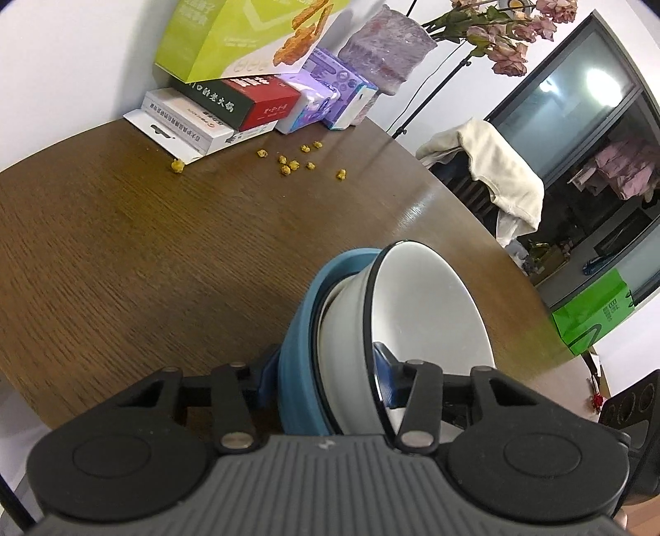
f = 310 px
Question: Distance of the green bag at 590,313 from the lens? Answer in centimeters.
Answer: 66.2 cm

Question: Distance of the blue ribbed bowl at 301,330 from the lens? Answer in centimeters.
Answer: 11.3 cm

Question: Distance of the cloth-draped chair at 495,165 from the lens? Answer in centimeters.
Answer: 125.5 cm

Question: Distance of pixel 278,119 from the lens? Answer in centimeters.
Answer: 31.9 cm

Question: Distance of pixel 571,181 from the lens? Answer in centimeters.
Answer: 255.1 cm

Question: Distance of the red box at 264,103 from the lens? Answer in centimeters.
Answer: 25.3 cm

